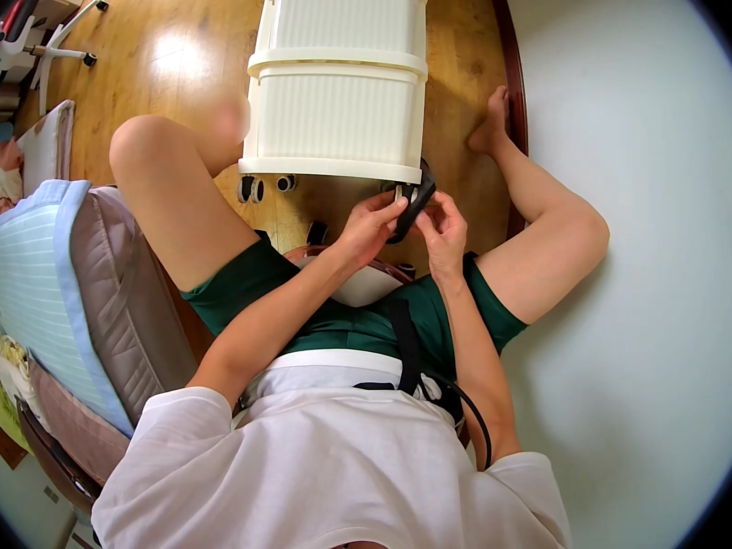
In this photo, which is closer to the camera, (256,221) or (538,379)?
(538,379)

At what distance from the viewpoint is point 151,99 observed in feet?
1.834

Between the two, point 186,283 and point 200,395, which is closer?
point 200,395

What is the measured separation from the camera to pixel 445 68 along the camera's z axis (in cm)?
61.5

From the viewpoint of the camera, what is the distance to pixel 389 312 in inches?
17.42

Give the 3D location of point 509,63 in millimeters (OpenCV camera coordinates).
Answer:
(423, -595, 556)

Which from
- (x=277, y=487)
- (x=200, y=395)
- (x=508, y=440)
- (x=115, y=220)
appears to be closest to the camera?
(x=277, y=487)

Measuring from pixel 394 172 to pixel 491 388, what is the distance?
13.12 inches

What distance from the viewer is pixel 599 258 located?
32.0cm

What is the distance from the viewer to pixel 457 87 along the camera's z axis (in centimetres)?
63.4

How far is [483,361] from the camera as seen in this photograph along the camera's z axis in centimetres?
36.3

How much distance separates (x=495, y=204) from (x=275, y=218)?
0.631m

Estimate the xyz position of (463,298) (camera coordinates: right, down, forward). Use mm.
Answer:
(137, 34, 379)

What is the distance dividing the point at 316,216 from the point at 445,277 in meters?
0.451

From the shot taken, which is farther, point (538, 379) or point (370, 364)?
point (538, 379)

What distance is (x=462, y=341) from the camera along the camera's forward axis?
379 mm

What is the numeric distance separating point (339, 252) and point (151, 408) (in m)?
0.315

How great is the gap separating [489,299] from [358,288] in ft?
0.763

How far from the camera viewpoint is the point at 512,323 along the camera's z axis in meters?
0.390

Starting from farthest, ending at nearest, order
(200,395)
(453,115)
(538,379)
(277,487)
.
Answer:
(453,115) → (538,379) → (200,395) → (277,487)

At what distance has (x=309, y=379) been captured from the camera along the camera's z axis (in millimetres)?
327

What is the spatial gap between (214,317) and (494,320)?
411mm

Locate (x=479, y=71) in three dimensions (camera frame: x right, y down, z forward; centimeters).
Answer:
(33.9, -58.0, 60.4)
